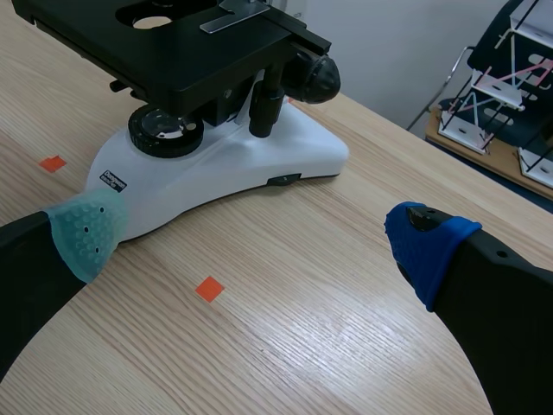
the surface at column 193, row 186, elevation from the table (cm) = 5
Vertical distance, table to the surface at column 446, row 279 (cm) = 23
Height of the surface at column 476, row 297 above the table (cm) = 23
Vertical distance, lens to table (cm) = 30
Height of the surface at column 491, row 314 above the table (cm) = 24
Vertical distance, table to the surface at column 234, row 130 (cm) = 7
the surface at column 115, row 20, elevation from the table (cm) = 19
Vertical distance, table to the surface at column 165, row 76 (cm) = 19
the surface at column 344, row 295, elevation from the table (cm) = 0
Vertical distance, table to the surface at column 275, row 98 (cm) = 13
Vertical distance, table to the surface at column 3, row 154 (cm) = 0
